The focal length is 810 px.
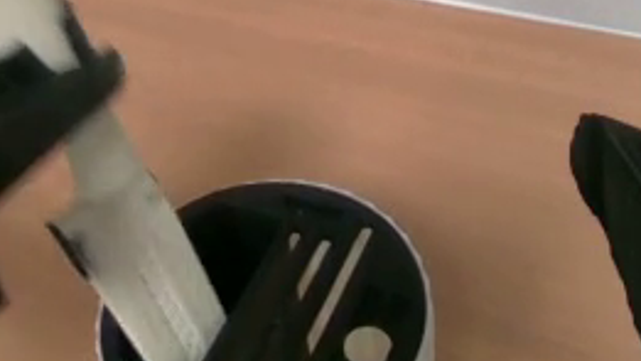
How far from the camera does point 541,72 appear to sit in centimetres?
75.3

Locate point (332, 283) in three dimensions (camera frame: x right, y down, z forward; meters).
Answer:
(0.004, 0.045, 0.357)

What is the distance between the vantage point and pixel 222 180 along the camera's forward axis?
2.283 ft

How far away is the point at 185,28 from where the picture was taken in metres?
0.859

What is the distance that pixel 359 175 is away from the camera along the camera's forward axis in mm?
688

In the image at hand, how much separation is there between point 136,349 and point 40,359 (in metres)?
0.283

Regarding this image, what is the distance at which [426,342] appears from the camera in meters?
0.340

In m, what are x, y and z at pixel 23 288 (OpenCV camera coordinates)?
(-0.243, 0.088, 0.627)

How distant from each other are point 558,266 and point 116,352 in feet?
1.213

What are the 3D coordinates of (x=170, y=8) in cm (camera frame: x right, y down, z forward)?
(-17.2, -19.5, 88.8)

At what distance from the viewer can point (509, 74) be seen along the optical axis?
2.491 ft

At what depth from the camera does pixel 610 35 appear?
0.775m

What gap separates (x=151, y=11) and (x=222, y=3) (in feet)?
0.271

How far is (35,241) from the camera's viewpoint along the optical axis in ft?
2.162

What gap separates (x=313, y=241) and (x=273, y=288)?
32 millimetres

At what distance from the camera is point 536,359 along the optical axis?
0.553 m
